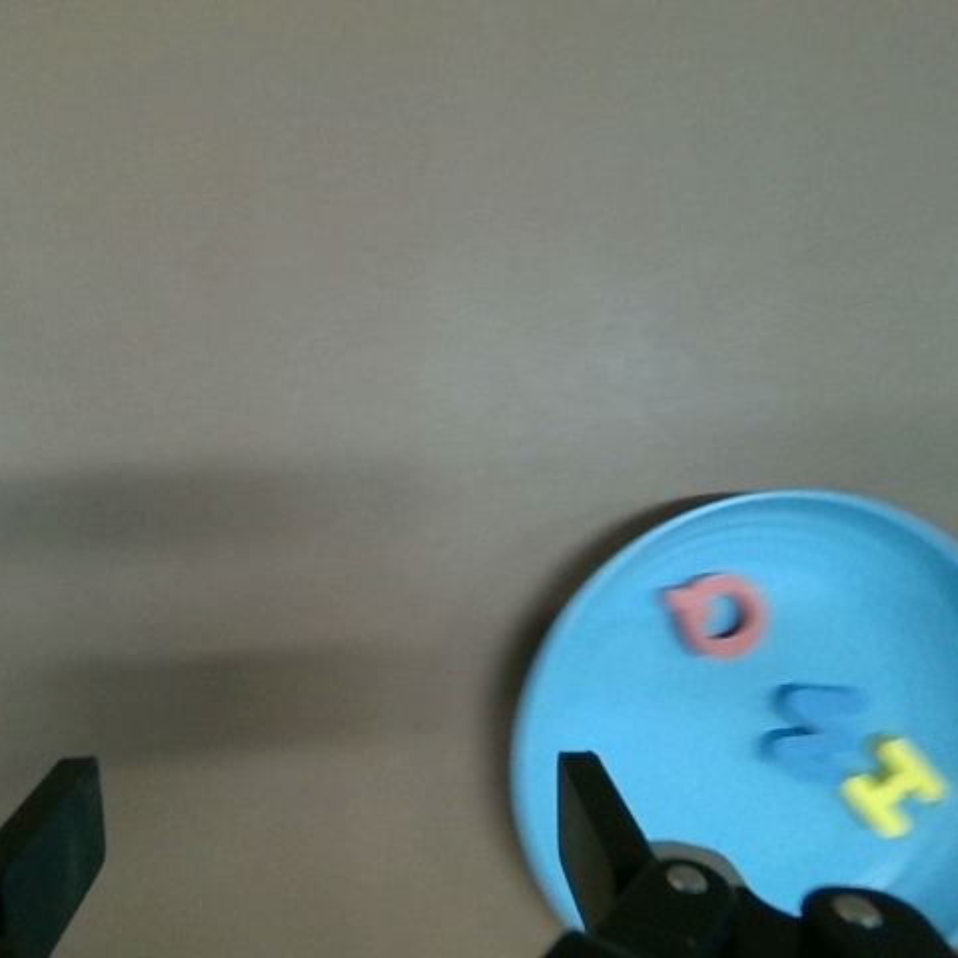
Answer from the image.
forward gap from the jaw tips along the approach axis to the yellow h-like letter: 124 mm.
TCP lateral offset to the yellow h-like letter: Right 205 mm.
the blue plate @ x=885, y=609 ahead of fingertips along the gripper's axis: 131 mm.
